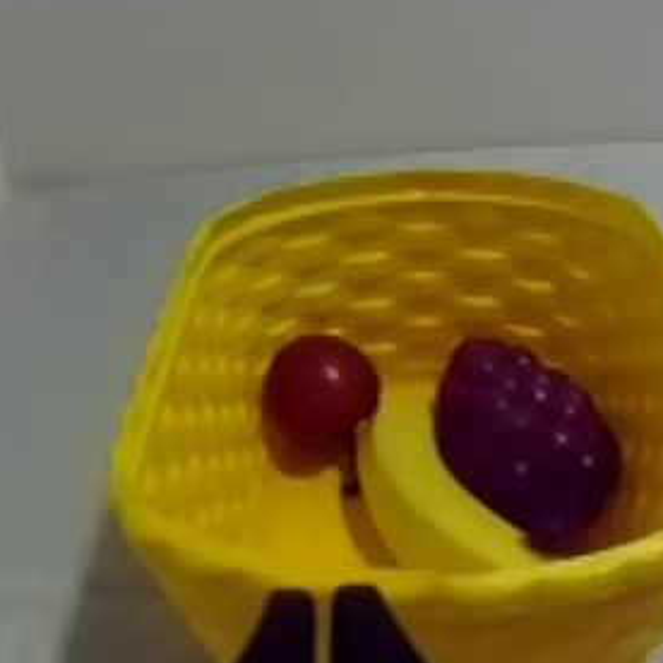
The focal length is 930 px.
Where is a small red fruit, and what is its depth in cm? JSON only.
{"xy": [320, 392], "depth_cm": 39.5}
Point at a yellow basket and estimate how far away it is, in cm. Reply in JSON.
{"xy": [404, 260], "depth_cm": 42.2}
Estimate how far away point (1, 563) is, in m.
0.41
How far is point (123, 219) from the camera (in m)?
0.67
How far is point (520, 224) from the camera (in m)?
0.40
